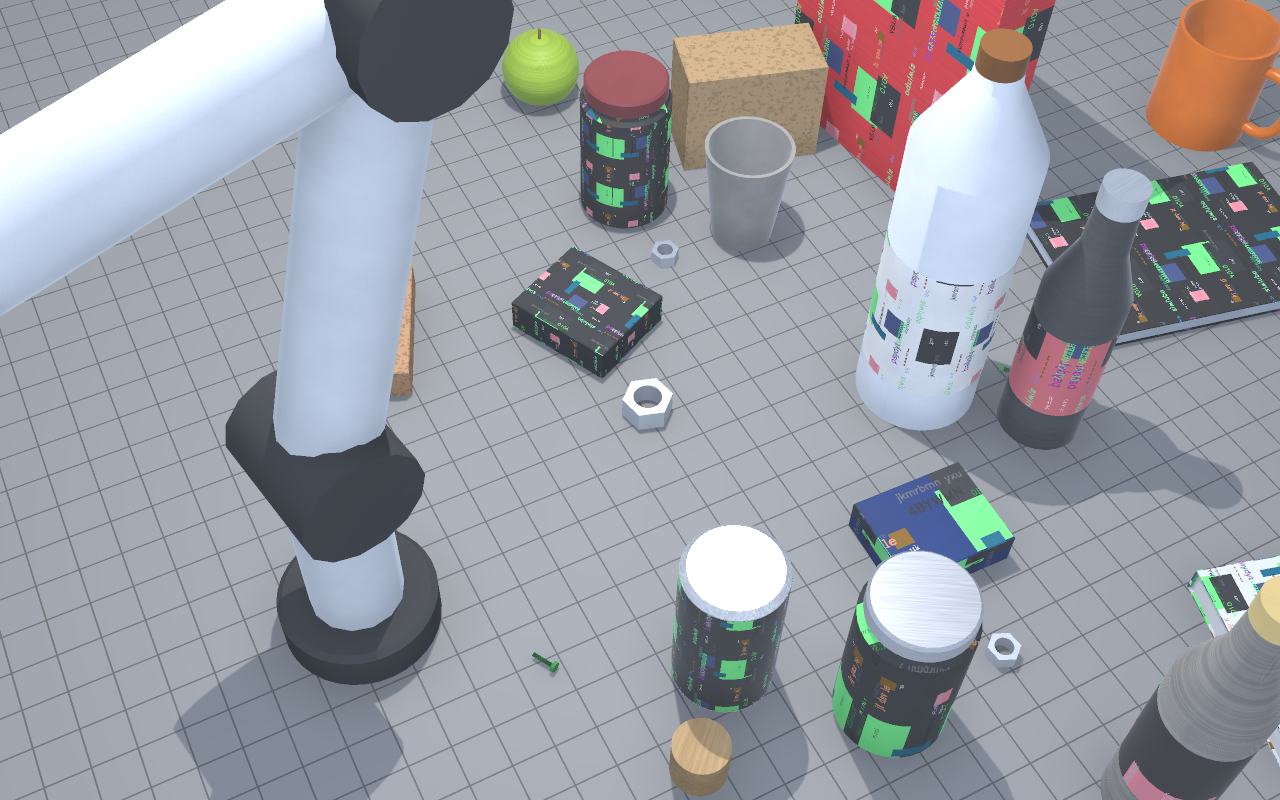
Which is nearer to the camera, would you say: the bottle at (953, 240) or the point at (762, 72)? Reply in plain English.

Out of the bottle at (953, 240) and the point at (762, 72), closest to the camera is the bottle at (953, 240).

From the camera, how far is the box at (933, 521)? Reply in plain English.

Relative to the camera, the box at (933, 521) sits at a depth of 978 millimeters.

Give me the depth of the jar at (625, 139). Reply in plain English.

The distance between the lens and the jar at (625, 139) is 1098 millimeters.

